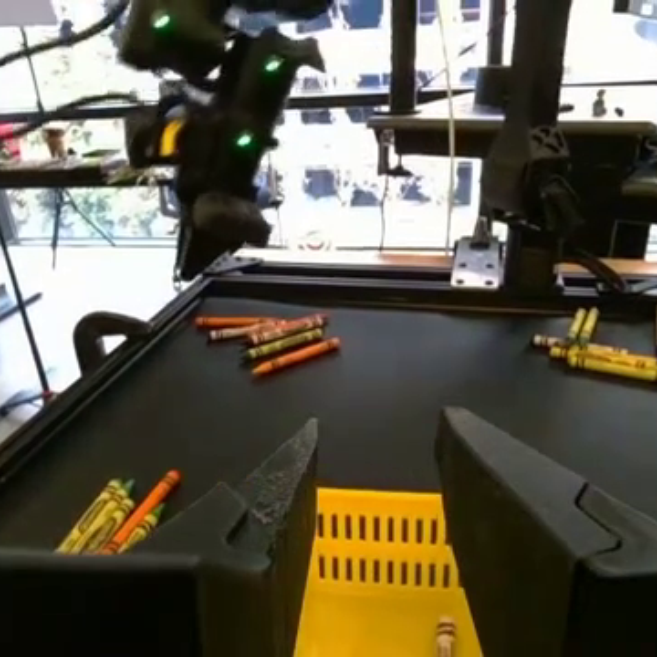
To line up with the yellow crayon at (583, 362), should the gripper slide right or left? Answer: Right
In this gripper-camera view, which is farther from the fingertips: the yellow basket at (384, 586) or the orange-red crayon at (331, 345)? Answer: The orange-red crayon
If the yellow crayon at (583, 362) stays put, does the yellow basket at (384, 586) need a nudge closer to the camera or farther from the camera to meet it? Answer: Farther
To get to the yellow crayon at (583, 362), what vertical direction in the photo does the yellow basket at (384, 586) need to move in? Answer: Up
